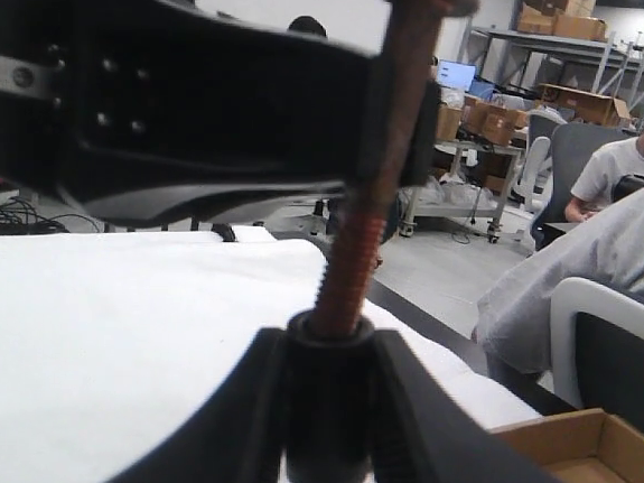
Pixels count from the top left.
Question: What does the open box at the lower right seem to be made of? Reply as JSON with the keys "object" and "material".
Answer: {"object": "open box", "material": "cardboard"}

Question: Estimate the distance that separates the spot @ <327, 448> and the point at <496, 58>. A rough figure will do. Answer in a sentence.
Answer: It's about 643 cm.

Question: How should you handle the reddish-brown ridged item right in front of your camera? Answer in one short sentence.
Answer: Keep a steady, gentle grip on it and move slowly so it doesn't slip or knock into anything.

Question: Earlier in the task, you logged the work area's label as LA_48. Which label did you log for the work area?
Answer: It was LA_48.

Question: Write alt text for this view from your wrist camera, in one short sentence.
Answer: A dark robot gripper with a reddish-brown ridged item above a white-covered surface, with chairs and shelves of boxes behind.

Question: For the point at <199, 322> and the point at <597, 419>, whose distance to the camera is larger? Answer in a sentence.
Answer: That's the point at <199, 322>.

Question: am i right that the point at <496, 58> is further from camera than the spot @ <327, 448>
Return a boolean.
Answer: True

